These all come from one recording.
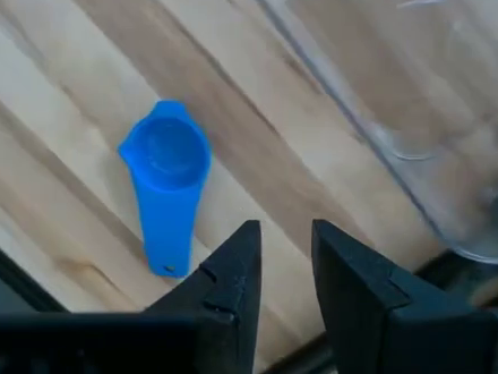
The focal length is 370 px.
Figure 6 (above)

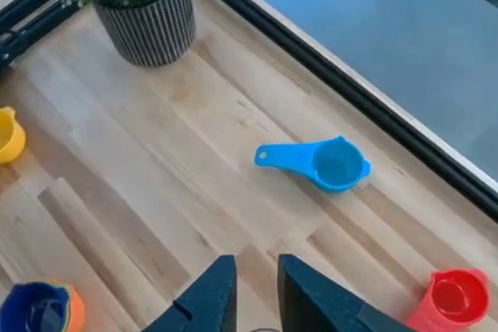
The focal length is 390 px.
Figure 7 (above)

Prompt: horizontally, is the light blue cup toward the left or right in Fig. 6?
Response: left

